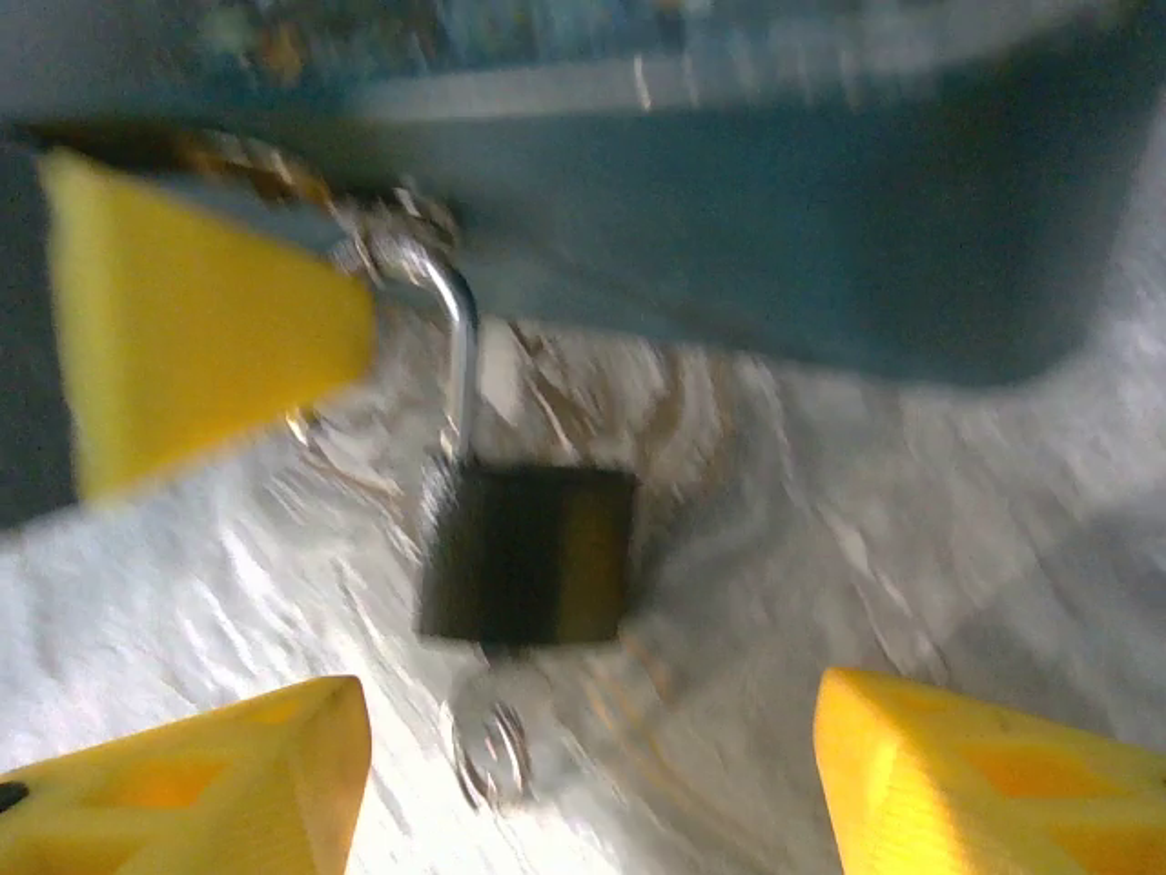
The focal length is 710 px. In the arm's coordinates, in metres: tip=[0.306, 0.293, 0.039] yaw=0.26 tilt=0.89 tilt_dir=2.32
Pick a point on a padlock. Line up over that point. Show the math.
Padlock: pixel (531, 553)
Going straight down, the gripper lands at: (658, 699)
Offset right in the picture: about -0.007 m
Offset up in the picture: about 0.020 m
Picture right, in the arm's axes = (cos(yaw), sin(yaw)) = (cos(0.26), sin(0.26)) = (0.966, 0.257)
Picture up, in the arm's axes = (-sin(yaw), cos(yaw)) = (-0.257, 0.966)
Move = offset right * picture right + offset up * picture up = -0.007 * (0.966, 0.257) + 0.020 * (-0.257, 0.966) = (-0.012, 0.018) m
New position = tip + move = (0.306, 0.293) + (-0.012, 0.018) = (0.294, 0.311) m
Length of the move = sqrt((-0.012)^2 + 0.018^2) = 0.022 m
Already lined up (within 0.02 m)? 0.022 >= 0.02, so no
